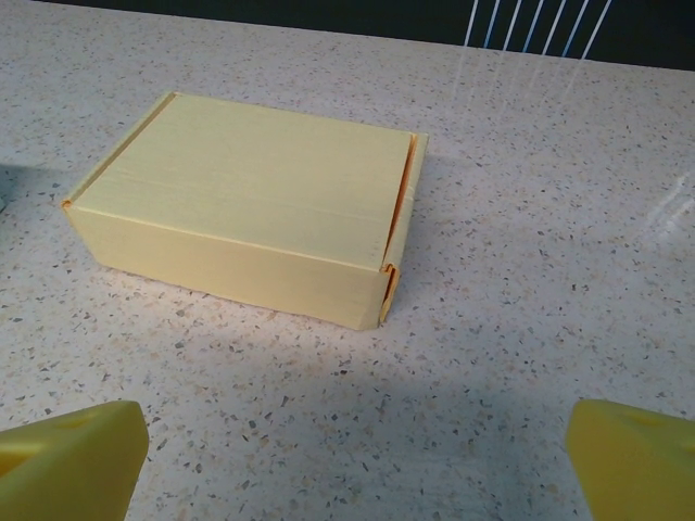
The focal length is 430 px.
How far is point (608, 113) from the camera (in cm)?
33.7
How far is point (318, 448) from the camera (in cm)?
16.6
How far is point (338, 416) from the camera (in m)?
0.174
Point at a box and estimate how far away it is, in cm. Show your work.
Pixel: (254, 205)
Endpoints: (93, 170), (406, 235)
Size in the image = √((406 − 93)² + (235 − 170)²) = 320 px
True size ≈ 15.0 cm
Depth = focal length × true size ÷ size in the image = 430 × 15.0 ÷ 320 = 20.2 cm
